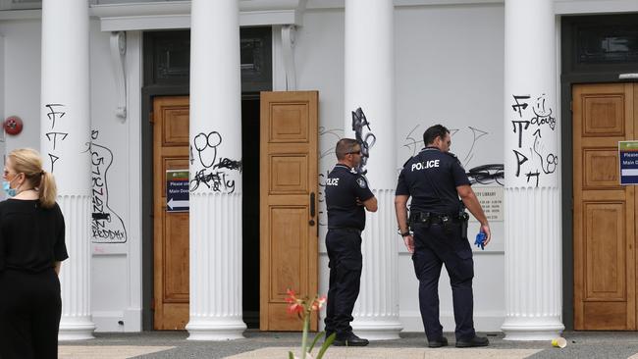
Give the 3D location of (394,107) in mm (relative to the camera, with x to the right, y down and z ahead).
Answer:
(744, -714, 14305)

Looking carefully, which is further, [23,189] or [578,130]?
[578,130]

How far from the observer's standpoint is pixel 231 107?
14547 mm

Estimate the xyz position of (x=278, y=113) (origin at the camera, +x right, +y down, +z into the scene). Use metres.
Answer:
(-0.47, -0.76, 16.62)

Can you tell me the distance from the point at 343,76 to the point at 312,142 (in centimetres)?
87

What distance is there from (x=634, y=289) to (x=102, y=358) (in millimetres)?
6661

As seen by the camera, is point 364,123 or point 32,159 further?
point 364,123

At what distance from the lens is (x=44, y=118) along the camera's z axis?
49.4 feet

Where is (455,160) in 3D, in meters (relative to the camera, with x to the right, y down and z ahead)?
(1.20, -0.17, 12.68)

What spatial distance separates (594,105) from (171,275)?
535 cm

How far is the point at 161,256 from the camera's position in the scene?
17281 millimetres

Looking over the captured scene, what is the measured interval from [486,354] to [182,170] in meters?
6.46

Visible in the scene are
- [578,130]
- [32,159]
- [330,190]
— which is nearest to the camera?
[32,159]

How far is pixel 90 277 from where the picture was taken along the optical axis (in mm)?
15258

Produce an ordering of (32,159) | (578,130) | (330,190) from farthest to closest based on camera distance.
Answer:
(578,130) → (330,190) → (32,159)

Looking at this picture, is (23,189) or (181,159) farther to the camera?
(181,159)

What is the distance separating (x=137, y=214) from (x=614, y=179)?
5608 mm

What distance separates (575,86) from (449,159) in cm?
421

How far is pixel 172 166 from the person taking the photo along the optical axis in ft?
56.7

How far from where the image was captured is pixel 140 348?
43.7ft

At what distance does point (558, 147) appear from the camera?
15.3 meters

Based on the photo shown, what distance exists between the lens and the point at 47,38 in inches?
594

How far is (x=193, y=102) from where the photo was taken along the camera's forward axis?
1465 cm
